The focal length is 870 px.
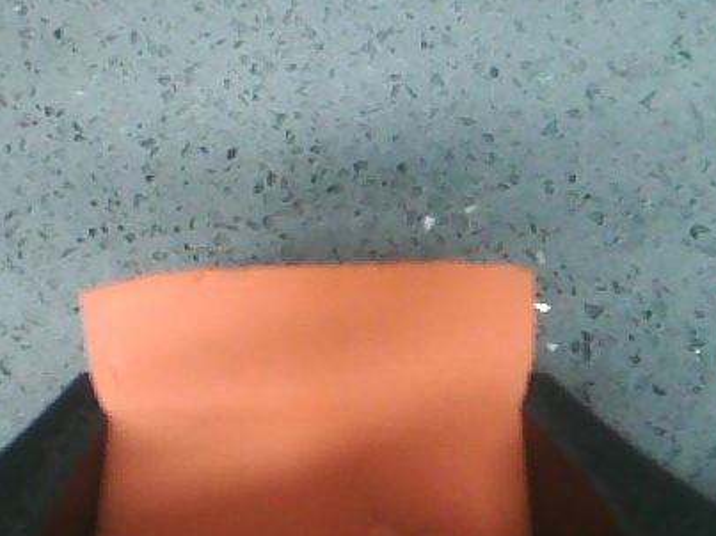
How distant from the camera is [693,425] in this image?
17.1 centimetres

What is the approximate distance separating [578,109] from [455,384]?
0.099m

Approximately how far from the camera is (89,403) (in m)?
0.106

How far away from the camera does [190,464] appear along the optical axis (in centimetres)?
10.4

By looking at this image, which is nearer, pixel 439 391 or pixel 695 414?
pixel 439 391

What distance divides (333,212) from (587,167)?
0.178 ft

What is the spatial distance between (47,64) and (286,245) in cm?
6.5

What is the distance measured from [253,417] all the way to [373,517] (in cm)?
1.8

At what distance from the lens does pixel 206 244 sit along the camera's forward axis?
174mm

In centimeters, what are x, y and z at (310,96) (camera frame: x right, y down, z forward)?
(-1.0, -3.7, 18.4)

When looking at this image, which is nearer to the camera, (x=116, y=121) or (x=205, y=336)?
(x=205, y=336)

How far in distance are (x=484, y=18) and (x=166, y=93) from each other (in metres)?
0.072

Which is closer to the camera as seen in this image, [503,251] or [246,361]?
[246,361]

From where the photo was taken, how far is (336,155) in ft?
0.594

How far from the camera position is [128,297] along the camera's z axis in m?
0.107

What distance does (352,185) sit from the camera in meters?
0.180

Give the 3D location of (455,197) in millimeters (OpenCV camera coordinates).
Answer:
(20, -15, 181)

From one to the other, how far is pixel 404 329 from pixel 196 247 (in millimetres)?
75

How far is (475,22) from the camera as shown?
7.58 inches

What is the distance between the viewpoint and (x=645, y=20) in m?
0.196

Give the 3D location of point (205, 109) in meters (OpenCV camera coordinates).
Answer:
(-0.032, -0.034, 0.182)
